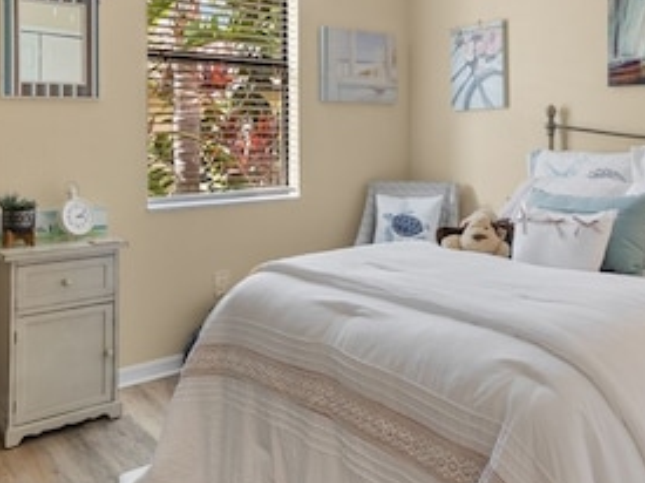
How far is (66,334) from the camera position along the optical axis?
10.1 ft

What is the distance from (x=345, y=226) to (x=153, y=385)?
4.78 ft

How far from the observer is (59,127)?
327 centimetres

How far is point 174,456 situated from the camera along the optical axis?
7.65 ft

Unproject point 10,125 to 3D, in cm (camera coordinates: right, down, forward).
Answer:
(-137, -54, 314)

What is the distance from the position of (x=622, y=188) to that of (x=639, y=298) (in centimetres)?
113

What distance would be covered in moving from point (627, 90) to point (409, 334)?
2.18m

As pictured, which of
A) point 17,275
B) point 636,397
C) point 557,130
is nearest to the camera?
point 636,397

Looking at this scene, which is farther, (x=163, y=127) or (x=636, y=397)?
(x=163, y=127)

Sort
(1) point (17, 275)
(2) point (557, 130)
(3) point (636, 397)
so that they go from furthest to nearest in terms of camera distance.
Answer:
(2) point (557, 130) → (1) point (17, 275) → (3) point (636, 397)

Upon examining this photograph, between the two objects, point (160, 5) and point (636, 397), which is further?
point (160, 5)

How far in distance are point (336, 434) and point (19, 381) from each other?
1.68m

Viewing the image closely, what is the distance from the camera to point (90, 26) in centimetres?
325

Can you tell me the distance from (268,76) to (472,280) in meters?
2.32

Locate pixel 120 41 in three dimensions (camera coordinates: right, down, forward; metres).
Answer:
(-0.99, -1.01, 3.37)

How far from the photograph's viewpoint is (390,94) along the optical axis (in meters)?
4.34

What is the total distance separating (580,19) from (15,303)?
117 inches

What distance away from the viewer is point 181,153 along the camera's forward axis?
3763 mm

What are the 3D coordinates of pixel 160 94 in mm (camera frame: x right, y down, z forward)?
(-843, -794, 3620)

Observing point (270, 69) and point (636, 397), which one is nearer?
point (636, 397)

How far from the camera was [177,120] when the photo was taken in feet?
12.2

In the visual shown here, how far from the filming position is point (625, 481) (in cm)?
138

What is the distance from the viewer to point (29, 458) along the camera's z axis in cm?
289
